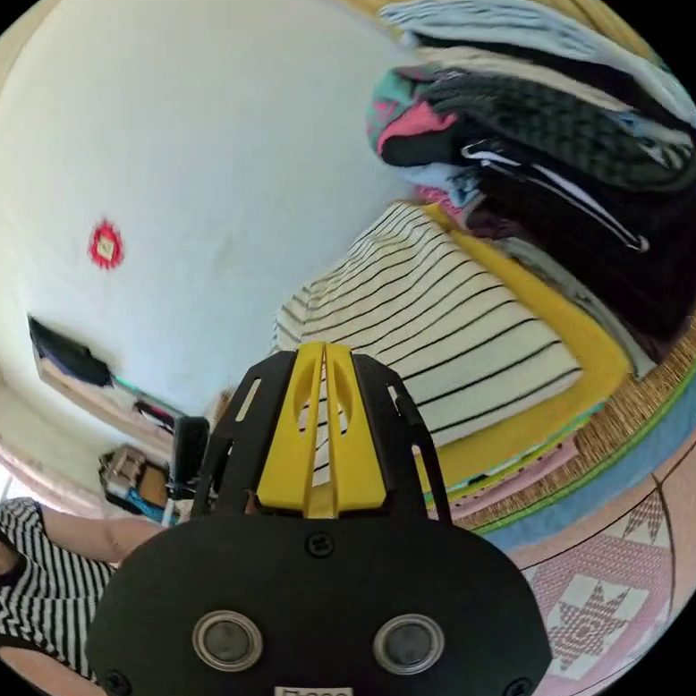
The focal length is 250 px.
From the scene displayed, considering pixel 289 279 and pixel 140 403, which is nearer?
pixel 289 279

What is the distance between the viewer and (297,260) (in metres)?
1.043

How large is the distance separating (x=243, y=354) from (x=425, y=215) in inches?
48.65

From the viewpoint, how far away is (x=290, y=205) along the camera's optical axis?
886 millimetres

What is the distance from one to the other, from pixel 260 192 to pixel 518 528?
117.8cm

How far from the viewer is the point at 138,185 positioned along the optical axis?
2.268ft

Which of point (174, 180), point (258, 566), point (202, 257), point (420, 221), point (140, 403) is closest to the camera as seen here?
point (258, 566)

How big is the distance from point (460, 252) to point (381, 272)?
0.120m

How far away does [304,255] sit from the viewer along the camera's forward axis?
1033 millimetres

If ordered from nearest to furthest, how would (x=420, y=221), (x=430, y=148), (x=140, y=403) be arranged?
(x=420, y=221)
(x=430, y=148)
(x=140, y=403)

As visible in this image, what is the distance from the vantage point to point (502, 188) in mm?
360

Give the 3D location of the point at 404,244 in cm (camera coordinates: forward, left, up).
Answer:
(36.0, -8.7, 15.5)

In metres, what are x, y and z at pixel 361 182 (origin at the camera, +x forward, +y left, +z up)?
(0.868, -0.066, 0.641)

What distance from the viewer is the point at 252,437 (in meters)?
0.071

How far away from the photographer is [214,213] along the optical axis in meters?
0.853

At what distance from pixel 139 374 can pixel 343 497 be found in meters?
1.942

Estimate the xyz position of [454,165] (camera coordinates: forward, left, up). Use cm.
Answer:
(50.4, -27.2, 44.8)

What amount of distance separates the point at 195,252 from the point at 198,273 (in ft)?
0.331

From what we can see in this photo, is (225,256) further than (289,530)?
Yes

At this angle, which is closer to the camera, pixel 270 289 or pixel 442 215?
pixel 442 215

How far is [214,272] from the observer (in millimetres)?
1015

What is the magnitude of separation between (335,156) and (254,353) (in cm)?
105.7

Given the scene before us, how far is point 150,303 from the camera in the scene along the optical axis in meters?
1.051
